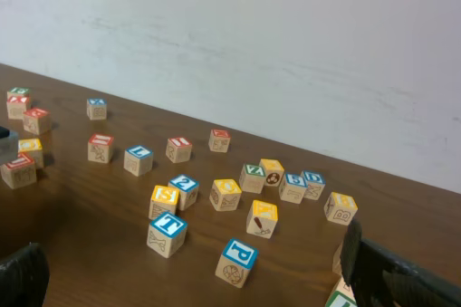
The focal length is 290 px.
Operator: The pale block at <225, 193>: how wide, in mm? Return JSON.
Robot: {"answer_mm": 39}
Operator: From where this photo was taken, how far away is the pale block at <225, 193>, in mm? Return JSON.
Robot: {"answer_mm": 375}
Operator: How far is the pale block at <225, 193> away from the cube at <182, 182>, in mm? Return JSON.
Robot: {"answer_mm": 56}
